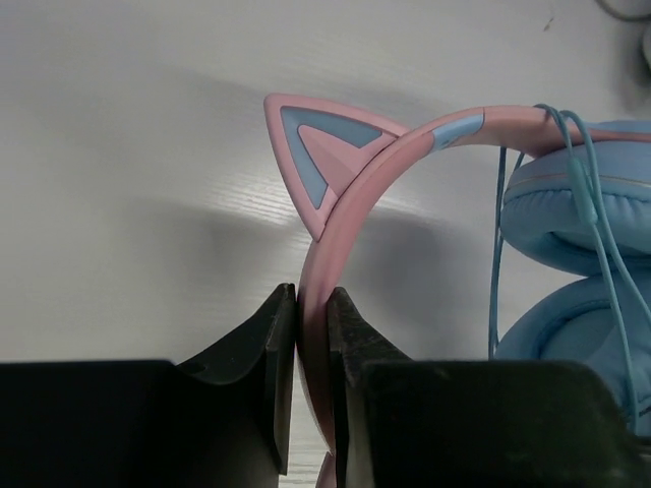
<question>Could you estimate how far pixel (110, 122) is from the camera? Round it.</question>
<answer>20 centimetres</answer>
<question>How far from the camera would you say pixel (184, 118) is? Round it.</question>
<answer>22 centimetres</answer>
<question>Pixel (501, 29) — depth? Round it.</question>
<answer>30 centimetres</answer>
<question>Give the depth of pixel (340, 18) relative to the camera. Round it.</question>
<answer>26 centimetres</answer>
